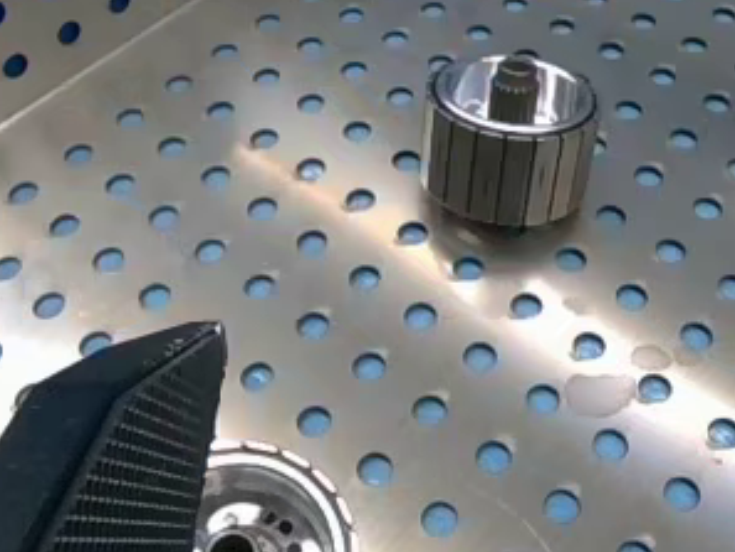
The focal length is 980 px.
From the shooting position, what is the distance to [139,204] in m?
0.226

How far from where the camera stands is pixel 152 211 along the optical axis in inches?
8.85

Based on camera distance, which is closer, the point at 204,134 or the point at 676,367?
the point at 676,367

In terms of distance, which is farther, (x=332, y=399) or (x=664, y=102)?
(x=664, y=102)

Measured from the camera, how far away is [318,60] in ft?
0.823

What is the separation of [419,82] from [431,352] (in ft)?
0.260

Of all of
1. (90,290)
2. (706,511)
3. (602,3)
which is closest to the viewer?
(706,511)

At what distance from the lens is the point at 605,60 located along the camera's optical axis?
9.72 inches

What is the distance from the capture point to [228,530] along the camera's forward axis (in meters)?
0.157

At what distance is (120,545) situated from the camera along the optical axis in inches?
3.00

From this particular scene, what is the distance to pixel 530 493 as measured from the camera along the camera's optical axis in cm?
18.0

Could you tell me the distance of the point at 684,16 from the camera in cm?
25.7

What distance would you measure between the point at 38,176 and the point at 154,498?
165 mm

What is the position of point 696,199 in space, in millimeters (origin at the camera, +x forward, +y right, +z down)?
(219, 75, -18)

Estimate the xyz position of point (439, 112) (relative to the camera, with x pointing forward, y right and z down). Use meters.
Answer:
(0.201, 0.015, -0.034)

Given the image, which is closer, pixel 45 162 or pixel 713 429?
pixel 713 429

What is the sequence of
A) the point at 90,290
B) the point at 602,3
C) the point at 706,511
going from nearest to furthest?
the point at 706,511 → the point at 90,290 → the point at 602,3

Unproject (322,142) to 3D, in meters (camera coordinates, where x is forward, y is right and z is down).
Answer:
(0.234, -0.011, -0.032)

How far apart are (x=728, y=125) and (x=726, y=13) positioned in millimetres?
46

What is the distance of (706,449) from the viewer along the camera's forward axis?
7.19 inches

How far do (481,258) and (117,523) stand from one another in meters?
0.144

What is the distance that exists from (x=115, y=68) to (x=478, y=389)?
129 millimetres

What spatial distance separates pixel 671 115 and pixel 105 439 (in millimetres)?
193
